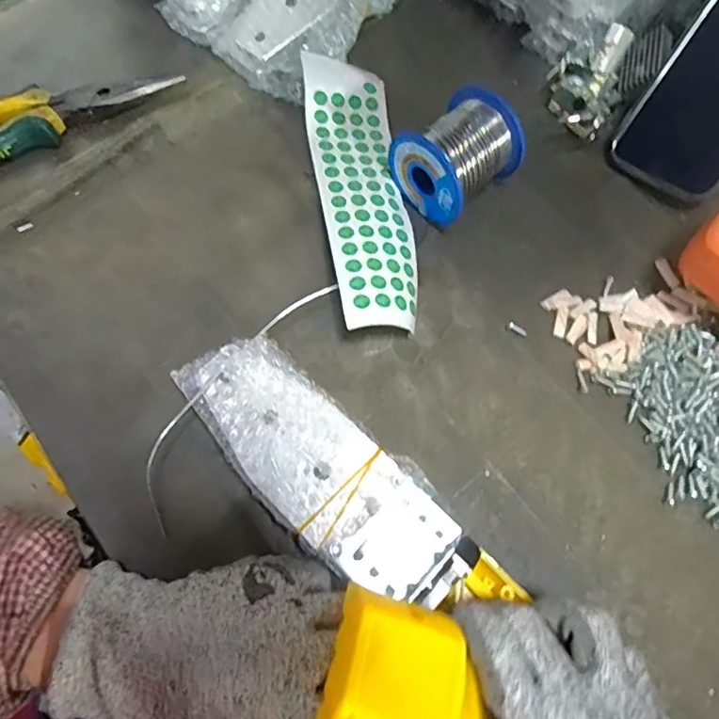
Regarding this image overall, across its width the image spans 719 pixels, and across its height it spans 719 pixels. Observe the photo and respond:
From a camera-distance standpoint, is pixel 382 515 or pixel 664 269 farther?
pixel 664 269

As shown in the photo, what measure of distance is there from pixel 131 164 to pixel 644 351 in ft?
1.21

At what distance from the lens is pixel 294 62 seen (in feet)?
1.23

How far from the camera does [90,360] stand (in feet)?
1.08

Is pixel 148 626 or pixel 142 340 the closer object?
pixel 148 626

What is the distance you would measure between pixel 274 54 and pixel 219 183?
0.10m

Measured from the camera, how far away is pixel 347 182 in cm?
34.8

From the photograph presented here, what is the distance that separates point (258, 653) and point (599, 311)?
0.28 meters

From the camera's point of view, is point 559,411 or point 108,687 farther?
point 559,411

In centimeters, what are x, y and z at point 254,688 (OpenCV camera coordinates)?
(-4.2, 13.1, 21.0)

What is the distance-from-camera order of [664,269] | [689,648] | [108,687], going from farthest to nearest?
[664,269] → [689,648] → [108,687]

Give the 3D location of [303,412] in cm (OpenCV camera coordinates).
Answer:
(-3.0, 2.8, 28.0)

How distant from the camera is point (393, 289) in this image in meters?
0.32

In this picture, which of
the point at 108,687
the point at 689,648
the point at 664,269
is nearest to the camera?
the point at 108,687

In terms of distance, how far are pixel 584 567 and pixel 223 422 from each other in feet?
0.71

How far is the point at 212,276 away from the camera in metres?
0.34

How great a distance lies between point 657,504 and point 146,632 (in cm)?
28.0

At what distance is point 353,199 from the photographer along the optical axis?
343 millimetres

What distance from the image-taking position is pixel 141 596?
0.844ft

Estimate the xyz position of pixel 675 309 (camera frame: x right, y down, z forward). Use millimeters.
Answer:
(202, -32, 336)

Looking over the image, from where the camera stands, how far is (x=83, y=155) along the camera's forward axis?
1.214 feet

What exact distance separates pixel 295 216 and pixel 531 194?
16.9cm

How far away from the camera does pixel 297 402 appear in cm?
28.1
